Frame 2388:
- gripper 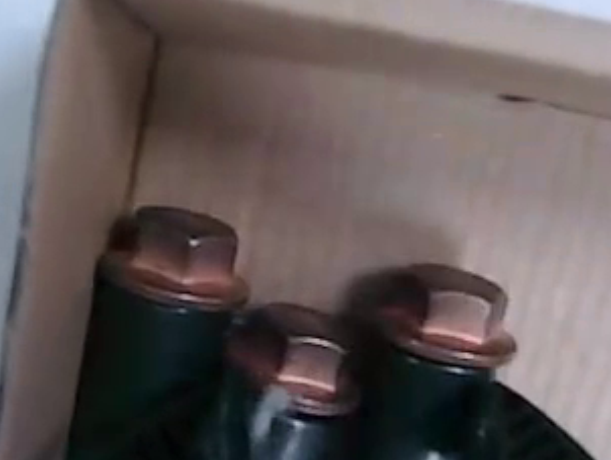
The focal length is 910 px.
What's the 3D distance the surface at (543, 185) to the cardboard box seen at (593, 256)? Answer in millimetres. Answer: approximately 12 millimetres
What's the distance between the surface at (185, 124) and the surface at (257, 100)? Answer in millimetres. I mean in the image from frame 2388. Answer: approximately 10 millimetres
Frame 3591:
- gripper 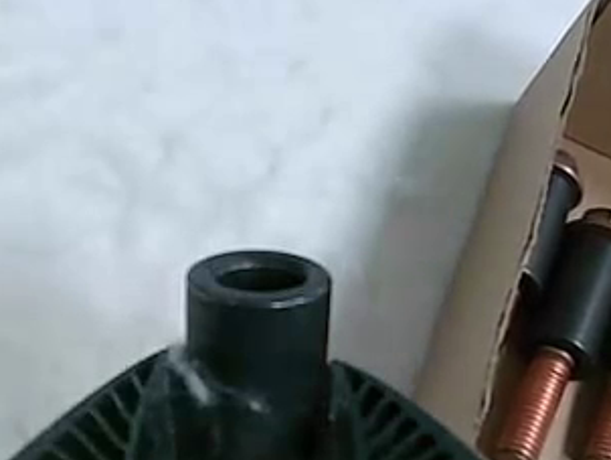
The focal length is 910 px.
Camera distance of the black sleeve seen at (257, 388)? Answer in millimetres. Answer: approximately 126 millimetres
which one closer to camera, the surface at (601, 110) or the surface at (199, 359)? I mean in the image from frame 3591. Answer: the surface at (199, 359)
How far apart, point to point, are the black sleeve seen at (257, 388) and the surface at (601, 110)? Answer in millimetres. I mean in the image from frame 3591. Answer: approximately 157 millimetres
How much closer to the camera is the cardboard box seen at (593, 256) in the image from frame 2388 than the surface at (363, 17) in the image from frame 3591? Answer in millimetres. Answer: 144 millimetres
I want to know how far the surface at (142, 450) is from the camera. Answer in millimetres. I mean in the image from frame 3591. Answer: approximately 114 millimetres
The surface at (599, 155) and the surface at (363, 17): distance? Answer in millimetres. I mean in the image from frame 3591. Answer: approximately 78 millimetres
